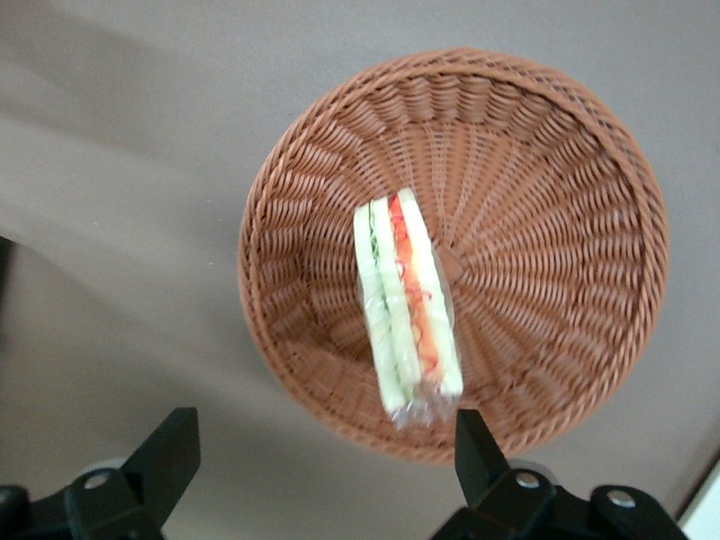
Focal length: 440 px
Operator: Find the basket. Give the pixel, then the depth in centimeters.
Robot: 563,191, 32.5 centimeters
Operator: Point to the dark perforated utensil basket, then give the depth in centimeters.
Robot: not in frame
